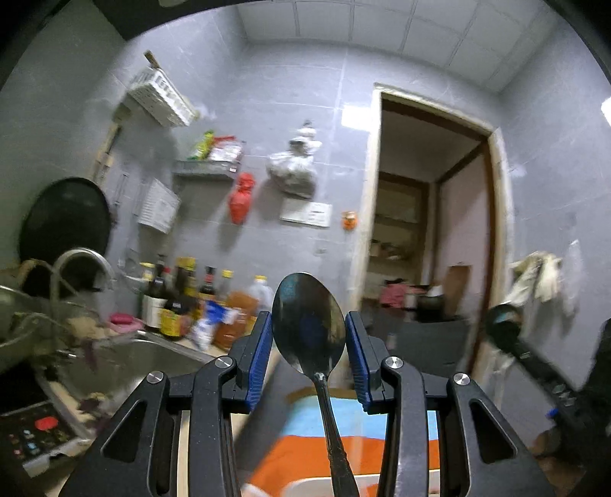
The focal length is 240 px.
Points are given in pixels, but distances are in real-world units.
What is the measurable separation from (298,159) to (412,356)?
1.15m

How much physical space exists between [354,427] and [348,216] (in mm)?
662

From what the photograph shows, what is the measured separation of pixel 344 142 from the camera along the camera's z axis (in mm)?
869

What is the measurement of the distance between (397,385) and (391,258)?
7.231 feet

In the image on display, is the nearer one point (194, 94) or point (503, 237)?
point (194, 94)

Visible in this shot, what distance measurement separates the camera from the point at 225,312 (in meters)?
0.71

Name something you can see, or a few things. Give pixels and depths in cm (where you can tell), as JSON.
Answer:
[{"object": "steel sink", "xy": [152, 356], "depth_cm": 55.6}, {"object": "faucet", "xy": [55, 286]}]

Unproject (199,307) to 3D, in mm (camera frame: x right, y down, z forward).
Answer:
(-379, 174, 759)

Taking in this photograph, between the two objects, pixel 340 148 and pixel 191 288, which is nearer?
pixel 191 288

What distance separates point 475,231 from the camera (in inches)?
50.58

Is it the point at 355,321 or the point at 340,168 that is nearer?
the point at 355,321

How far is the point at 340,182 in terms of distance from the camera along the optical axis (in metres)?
0.86

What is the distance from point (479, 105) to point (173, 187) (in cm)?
167.5

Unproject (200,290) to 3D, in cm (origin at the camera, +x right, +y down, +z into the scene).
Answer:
(-38.5, 11.8, 78.5)

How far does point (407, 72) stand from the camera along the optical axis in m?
0.89

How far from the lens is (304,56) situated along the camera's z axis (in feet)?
3.02

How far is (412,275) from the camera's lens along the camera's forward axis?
208.5cm

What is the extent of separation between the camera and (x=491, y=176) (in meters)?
0.91
